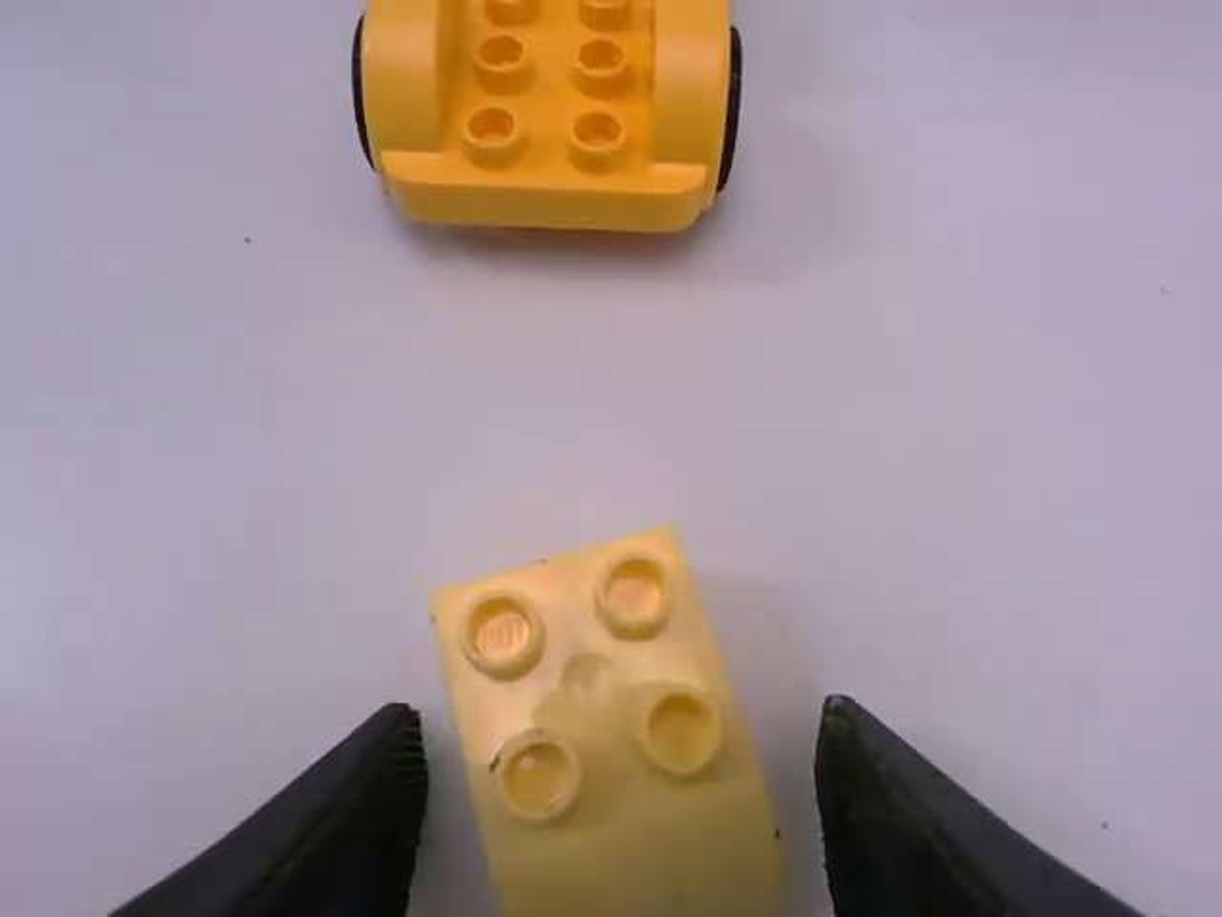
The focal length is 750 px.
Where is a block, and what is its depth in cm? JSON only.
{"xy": [621, 793], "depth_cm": 8.1}
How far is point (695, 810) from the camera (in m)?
0.081
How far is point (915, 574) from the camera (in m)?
0.113
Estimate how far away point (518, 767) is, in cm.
8.1
